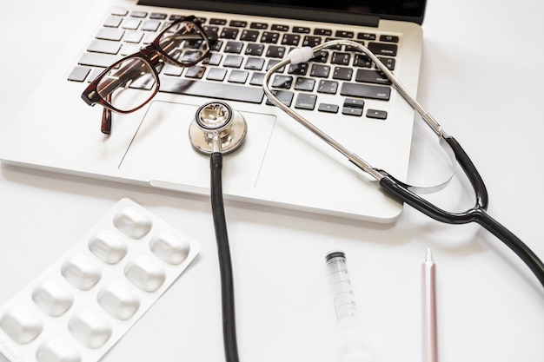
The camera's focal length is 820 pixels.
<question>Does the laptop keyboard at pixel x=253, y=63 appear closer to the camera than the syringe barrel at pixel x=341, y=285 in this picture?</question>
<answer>No</answer>
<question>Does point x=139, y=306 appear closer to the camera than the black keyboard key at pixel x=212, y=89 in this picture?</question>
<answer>Yes</answer>
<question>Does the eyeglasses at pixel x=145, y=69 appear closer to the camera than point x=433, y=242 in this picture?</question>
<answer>No</answer>
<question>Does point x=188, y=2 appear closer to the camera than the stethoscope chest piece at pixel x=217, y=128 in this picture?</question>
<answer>No</answer>
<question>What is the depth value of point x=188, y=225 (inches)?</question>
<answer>Around 24.5 inches</answer>
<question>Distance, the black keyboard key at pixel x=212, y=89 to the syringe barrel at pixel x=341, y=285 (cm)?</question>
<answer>Around 21.2 centimeters</answer>
